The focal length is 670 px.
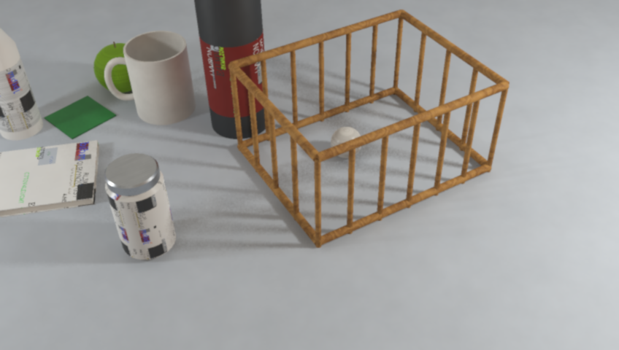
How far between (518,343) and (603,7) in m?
0.820

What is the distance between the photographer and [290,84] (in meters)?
1.098

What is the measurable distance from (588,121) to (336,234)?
0.454 m

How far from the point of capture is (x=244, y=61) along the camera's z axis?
0.880 m

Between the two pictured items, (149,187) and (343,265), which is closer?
(149,187)

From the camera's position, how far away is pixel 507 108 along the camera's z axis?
1038 mm

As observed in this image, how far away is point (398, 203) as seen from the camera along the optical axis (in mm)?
864

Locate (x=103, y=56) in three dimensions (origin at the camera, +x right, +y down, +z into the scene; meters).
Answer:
(-0.320, -0.184, 1.041)

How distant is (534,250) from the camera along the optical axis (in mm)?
817

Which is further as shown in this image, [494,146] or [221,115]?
[221,115]

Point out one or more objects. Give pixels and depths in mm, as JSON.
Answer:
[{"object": "jar", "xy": [140, 205], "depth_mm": 751}, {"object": "tile", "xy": [79, 117], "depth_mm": 1035}]

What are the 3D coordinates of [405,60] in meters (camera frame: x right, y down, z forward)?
(0.164, -0.195, 1.146)

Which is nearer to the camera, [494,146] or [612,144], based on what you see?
[494,146]

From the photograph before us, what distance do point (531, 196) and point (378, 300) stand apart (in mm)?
275

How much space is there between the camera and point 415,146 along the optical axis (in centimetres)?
80.7

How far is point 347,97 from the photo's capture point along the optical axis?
1.018 metres

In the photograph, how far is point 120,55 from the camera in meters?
1.040

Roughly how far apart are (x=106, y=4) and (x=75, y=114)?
36.9cm
